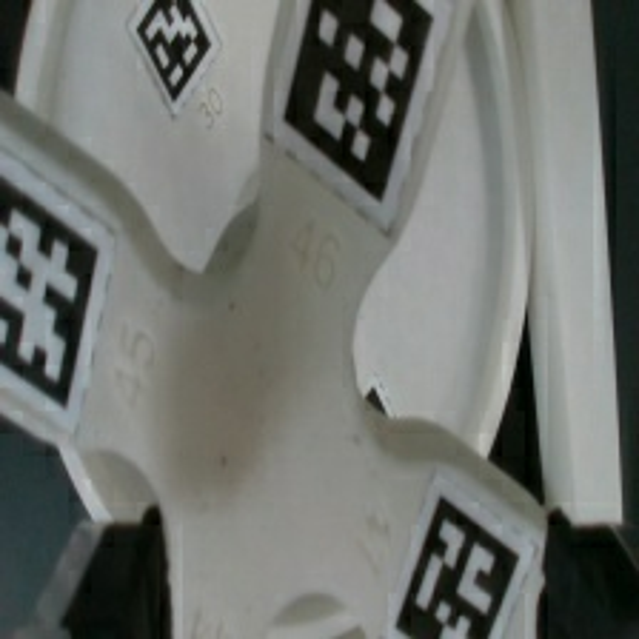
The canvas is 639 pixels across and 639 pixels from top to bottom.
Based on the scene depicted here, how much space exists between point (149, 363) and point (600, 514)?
0.19 m

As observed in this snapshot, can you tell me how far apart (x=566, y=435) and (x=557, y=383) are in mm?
13

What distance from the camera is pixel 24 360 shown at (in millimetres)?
82

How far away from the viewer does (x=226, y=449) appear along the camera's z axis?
0.285ft

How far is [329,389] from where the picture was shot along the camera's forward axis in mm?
86

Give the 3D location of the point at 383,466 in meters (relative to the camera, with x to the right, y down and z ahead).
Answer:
(0.012, 0.017, 0.089)

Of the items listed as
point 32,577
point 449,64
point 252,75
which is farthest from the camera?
point 32,577

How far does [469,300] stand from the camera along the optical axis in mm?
199

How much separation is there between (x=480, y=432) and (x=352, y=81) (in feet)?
0.47

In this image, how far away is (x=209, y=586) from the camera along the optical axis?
0.09 meters

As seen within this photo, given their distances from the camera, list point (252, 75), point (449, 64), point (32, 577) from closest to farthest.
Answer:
1. point (449, 64)
2. point (252, 75)
3. point (32, 577)

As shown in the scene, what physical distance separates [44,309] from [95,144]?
114mm

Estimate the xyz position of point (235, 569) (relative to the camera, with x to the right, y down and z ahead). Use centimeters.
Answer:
(-1.8, 2.9, 9.1)

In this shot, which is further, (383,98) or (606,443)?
(606,443)

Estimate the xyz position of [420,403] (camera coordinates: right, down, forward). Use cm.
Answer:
(4.4, 2.3, 20.6)

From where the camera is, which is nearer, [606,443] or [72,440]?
[72,440]

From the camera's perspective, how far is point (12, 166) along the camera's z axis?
7.6 cm

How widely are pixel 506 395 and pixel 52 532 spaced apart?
0.684ft

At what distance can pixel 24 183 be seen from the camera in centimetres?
7.7

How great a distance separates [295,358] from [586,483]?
0.16 m

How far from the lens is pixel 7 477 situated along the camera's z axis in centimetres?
20.4

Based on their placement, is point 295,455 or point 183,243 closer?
point 295,455

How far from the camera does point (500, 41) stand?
0.17 metres
